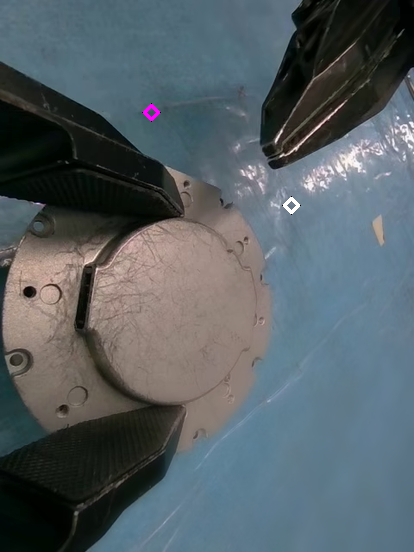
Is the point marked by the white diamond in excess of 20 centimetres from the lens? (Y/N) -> Y
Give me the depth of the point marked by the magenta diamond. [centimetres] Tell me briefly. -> Somewhere near 18.3 centimetres.
